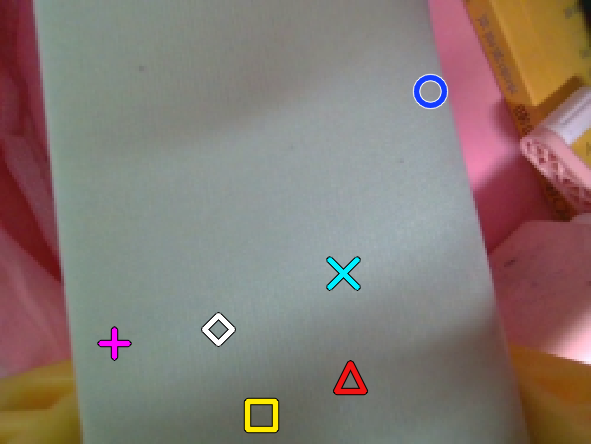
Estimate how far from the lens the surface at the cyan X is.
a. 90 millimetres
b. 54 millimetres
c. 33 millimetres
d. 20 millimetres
b. 54 millimetres
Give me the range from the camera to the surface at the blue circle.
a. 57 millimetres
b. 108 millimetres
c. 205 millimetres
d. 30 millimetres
a. 57 millimetres
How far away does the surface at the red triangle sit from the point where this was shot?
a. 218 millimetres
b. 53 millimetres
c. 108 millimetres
b. 53 millimetres
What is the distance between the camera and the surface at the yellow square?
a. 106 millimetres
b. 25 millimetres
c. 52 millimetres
c. 52 millimetres
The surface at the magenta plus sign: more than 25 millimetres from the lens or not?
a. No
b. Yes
b. Yes
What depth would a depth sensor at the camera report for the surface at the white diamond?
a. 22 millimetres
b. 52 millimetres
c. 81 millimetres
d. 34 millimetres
b. 52 millimetres
